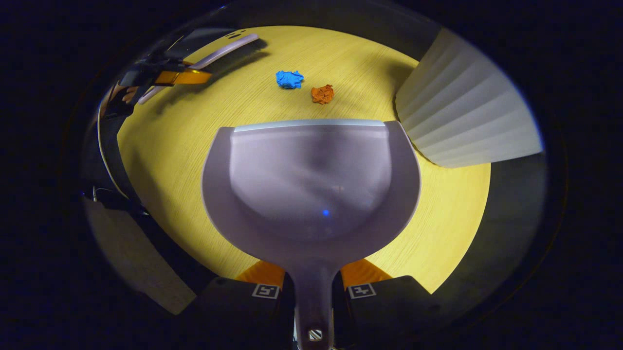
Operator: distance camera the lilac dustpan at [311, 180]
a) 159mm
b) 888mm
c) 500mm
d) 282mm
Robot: a) 159mm
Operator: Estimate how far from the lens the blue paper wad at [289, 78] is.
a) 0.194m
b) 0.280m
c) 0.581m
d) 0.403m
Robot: a) 0.194m
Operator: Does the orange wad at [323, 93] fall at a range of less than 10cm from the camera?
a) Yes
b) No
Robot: b) No
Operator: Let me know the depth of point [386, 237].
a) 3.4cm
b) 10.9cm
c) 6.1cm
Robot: b) 10.9cm
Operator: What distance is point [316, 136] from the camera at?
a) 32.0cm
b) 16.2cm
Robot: b) 16.2cm
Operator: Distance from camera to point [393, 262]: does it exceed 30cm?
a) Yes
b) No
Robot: b) No
